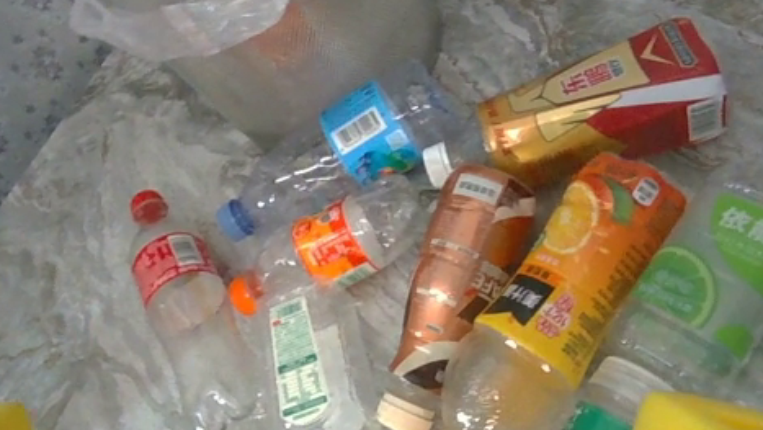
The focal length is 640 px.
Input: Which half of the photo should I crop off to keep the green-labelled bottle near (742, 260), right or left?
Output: Left.
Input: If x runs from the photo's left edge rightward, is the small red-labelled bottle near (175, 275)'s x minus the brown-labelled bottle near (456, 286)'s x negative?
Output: Yes.
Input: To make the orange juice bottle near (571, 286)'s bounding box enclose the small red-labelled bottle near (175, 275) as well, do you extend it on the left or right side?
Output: Left.
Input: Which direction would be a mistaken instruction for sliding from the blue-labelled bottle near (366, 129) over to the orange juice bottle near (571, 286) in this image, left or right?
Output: Left.
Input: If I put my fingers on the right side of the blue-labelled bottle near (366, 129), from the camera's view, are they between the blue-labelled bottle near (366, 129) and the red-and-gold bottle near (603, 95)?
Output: Yes.
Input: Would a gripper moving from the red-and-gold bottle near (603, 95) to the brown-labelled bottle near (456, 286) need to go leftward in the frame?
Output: Yes.
